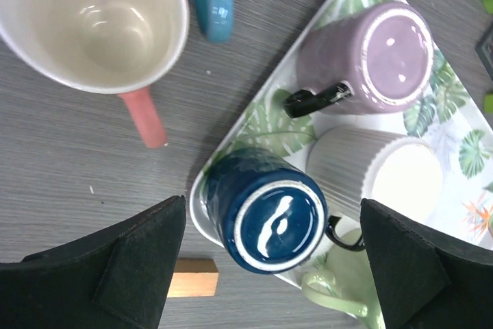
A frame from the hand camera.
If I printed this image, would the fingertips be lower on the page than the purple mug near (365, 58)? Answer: yes
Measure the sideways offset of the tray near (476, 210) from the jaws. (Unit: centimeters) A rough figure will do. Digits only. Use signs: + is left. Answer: -30
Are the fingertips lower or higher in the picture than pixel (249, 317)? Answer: higher
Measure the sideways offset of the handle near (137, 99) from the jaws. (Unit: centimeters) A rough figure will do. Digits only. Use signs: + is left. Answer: 7
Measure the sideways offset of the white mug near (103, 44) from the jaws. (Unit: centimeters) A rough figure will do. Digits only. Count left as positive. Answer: 13
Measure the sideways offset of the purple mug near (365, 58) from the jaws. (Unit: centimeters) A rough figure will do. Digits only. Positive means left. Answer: -7
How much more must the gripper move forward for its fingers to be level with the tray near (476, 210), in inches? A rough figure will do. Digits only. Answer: 6
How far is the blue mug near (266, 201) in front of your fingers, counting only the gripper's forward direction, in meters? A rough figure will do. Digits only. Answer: 0.03
